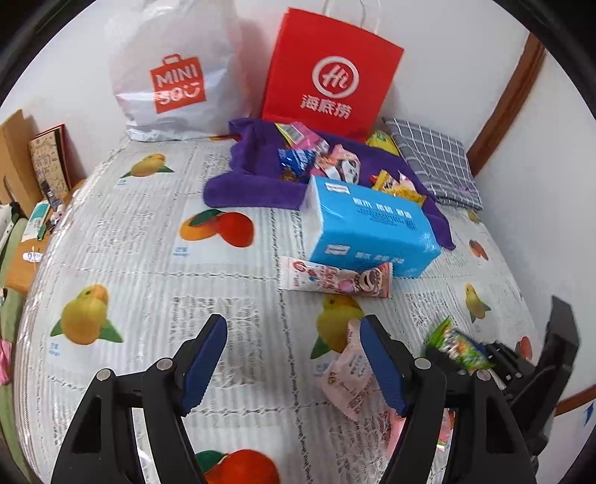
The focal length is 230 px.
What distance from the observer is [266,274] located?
21.9 centimetres

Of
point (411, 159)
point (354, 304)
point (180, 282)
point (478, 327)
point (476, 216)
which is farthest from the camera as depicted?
point (476, 216)

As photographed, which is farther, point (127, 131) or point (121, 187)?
point (127, 131)

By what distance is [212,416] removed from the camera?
0.432 ft

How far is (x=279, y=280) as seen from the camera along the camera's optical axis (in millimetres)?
218

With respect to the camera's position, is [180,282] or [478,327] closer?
[180,282]

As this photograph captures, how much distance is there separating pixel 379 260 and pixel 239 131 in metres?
0.321

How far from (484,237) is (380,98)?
0.405 meters

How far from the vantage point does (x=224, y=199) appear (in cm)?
25.0

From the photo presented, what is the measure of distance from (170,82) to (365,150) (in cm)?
39.4

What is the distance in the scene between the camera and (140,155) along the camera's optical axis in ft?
0.953

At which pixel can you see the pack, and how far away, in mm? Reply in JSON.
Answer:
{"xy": [456, 347], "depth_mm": 168}

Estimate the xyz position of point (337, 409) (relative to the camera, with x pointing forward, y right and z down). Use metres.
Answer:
(0.155, 0.036, 0.123)

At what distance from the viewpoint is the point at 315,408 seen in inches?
6.00

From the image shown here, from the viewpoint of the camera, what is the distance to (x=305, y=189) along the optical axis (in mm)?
263

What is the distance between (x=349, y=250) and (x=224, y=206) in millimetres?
150

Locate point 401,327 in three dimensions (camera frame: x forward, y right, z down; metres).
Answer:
(0.218, 0.115, 0.074)

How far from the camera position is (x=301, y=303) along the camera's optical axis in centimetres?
21.0
